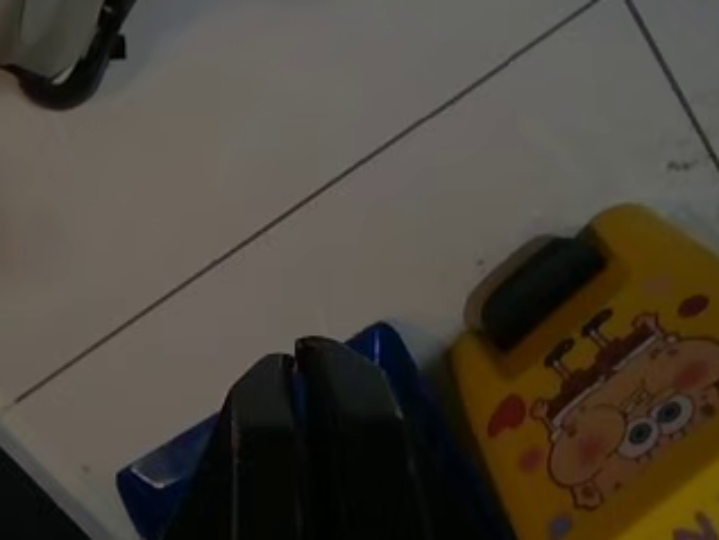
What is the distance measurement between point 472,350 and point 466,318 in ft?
0.094

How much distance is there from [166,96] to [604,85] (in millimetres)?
320

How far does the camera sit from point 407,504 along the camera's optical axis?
78 mm

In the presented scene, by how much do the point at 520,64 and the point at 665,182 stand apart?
0.153 metres

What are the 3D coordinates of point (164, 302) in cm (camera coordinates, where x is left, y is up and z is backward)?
(15.3, -2.5, -71.0)

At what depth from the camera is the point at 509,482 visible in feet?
2.044

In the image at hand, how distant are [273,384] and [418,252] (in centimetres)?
63.5

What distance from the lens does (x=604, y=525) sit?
53.1 cm

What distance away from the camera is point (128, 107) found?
642mm

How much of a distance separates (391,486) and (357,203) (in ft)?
2.055

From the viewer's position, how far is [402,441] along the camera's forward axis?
8.4 centimetres

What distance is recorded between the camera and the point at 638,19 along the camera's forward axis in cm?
68.3

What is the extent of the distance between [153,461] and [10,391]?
0.436ft

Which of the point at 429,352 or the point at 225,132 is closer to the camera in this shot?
the point at 225,132

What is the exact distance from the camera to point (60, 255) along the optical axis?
26.77 inches

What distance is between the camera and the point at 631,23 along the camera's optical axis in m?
0.684

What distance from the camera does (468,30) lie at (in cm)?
66.4

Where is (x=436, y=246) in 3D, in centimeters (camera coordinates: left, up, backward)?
(-5.8, 2.0, -72.8)

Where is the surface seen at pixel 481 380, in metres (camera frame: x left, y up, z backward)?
(-0.088, -0.080, -0.708)

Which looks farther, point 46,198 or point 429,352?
point 429,352
